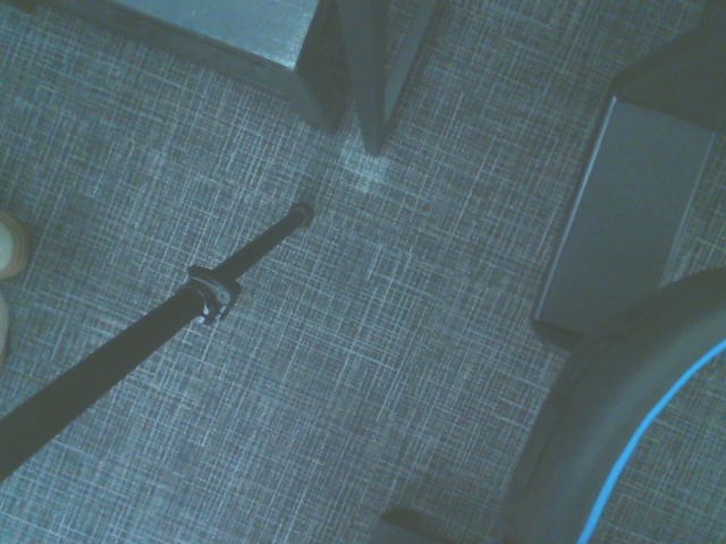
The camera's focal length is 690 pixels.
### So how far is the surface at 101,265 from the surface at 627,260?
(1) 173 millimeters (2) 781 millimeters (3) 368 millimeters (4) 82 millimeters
2

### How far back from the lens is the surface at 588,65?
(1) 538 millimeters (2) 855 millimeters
2

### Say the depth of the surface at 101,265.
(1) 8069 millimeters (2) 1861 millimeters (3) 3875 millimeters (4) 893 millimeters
4

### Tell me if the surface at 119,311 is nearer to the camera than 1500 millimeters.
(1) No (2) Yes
2

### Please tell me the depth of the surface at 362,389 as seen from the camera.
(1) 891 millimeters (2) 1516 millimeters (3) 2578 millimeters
1

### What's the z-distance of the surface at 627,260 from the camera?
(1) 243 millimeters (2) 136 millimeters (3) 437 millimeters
1

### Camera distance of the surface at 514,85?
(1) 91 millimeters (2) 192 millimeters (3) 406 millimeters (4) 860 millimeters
4

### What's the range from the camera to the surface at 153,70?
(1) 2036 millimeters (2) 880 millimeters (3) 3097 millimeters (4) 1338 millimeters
2

